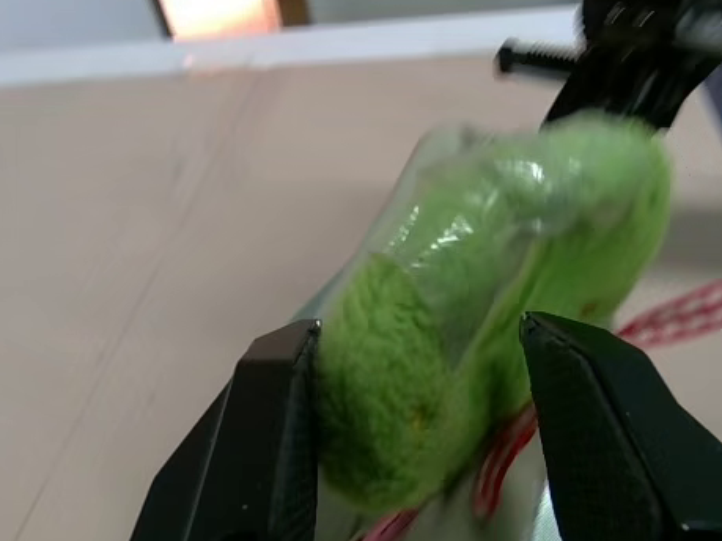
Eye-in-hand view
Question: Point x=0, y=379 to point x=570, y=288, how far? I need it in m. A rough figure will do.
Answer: around 0.36 metres

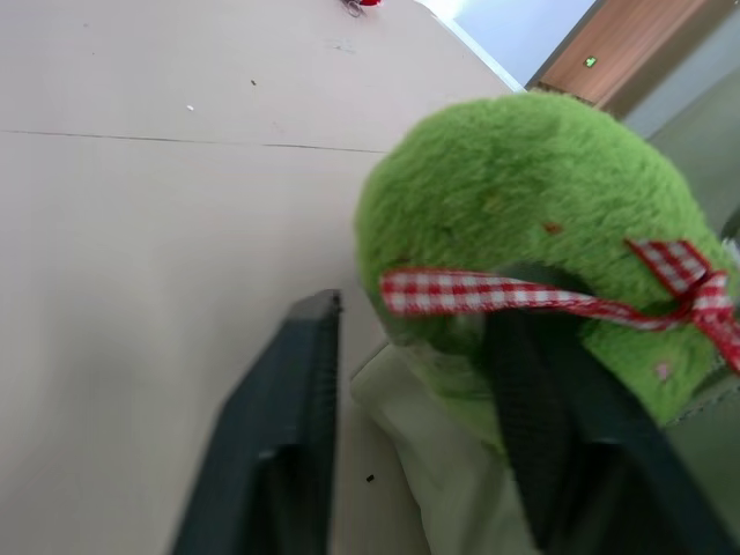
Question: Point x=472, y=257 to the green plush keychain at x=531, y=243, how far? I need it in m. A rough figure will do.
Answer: around 0.01 metres

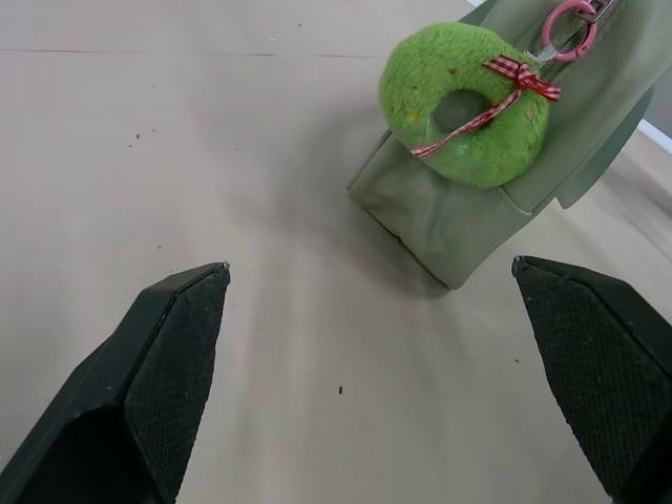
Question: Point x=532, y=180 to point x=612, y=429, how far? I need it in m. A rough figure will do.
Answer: around 0.16 metres

